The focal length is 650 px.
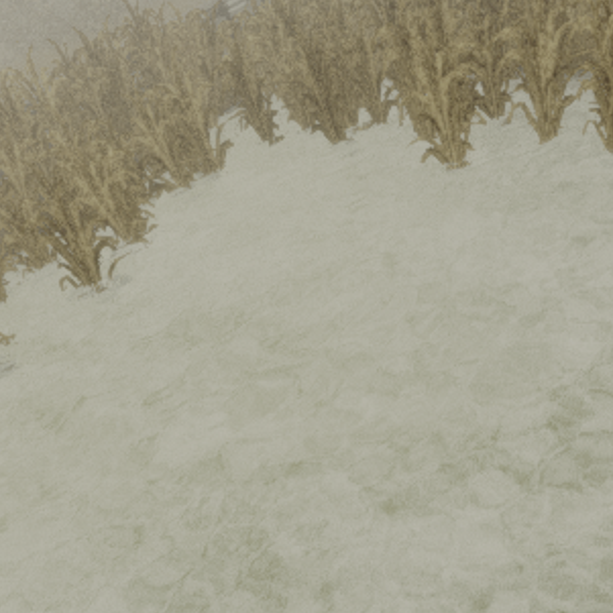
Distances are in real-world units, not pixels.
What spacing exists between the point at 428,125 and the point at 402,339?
387 cm

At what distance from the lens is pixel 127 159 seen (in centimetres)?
1046

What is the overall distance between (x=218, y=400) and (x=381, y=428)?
179 centimetres

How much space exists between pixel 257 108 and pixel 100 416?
20.5 ft

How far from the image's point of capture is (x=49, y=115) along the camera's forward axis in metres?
12.1

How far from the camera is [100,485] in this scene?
18.5 feet

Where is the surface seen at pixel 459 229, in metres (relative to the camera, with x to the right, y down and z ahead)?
(1.67, -0.77, 7.48)

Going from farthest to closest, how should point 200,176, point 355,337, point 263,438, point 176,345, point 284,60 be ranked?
point 284,60 > point 200,176 > point 176,345 > point 355,337 > point 263,438

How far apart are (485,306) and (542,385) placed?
125 centimetres

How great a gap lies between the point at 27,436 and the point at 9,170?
195 inches

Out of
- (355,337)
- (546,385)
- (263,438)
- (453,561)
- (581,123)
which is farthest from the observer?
(581,123)

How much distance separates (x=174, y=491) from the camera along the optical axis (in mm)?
5286

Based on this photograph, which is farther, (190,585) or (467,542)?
(190,585)

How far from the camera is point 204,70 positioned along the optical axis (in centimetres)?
1321

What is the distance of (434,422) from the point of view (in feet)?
16.9

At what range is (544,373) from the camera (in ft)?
17.1

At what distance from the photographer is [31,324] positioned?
914 cm

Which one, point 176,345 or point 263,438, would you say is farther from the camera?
point 176,345

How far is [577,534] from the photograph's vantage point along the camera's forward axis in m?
3.90

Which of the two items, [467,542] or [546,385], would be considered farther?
[546,385]

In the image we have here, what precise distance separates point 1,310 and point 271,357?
437 centimetres
